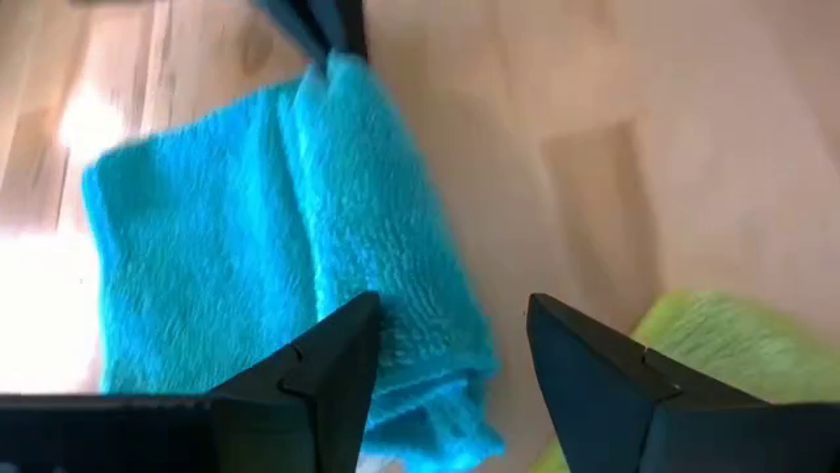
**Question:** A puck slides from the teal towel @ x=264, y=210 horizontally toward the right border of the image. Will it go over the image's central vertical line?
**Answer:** Yes.

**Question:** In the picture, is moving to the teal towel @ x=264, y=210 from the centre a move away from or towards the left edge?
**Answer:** Towards.

